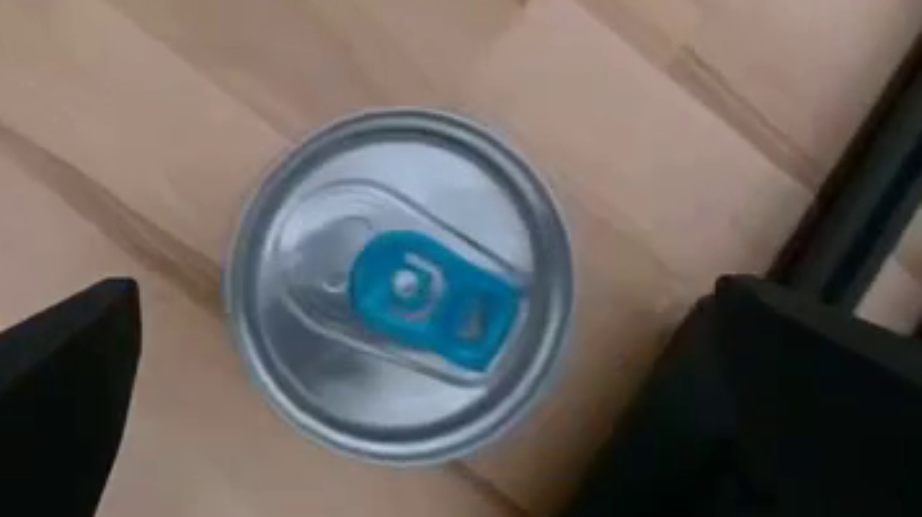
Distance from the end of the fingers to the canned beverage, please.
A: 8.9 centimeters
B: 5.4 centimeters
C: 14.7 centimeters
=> C: 14.7 centimeters
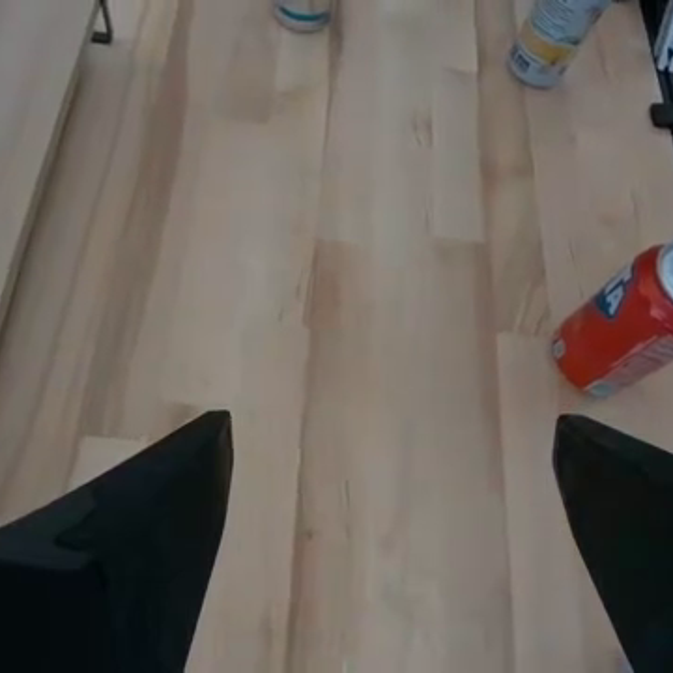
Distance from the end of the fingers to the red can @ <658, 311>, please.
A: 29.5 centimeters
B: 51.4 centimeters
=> A: 29.5 centimeters
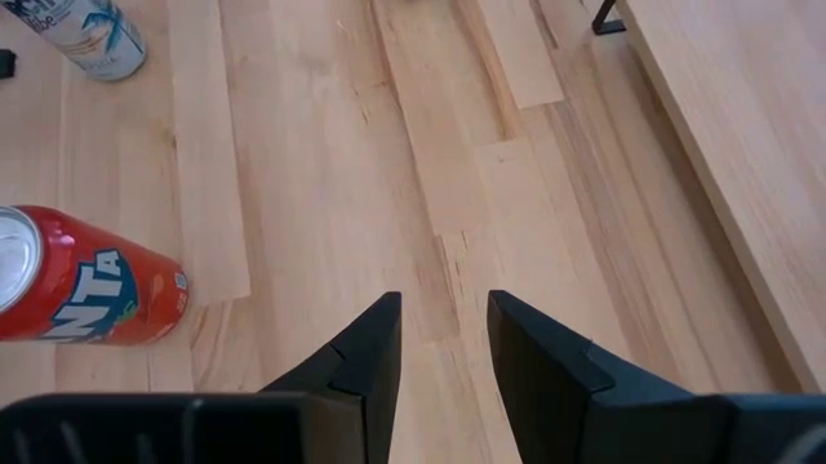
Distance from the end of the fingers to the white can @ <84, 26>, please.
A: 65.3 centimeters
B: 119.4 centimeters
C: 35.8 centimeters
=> C: 35.8 centimeters
